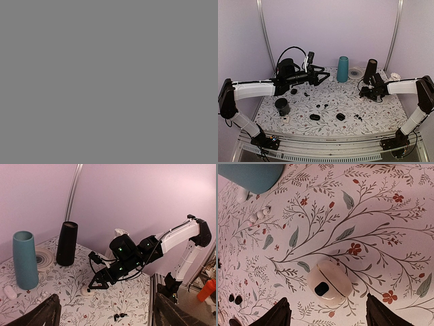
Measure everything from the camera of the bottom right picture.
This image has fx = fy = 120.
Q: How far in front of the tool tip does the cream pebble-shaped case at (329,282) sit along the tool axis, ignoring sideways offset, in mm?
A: 29 millimeters more.
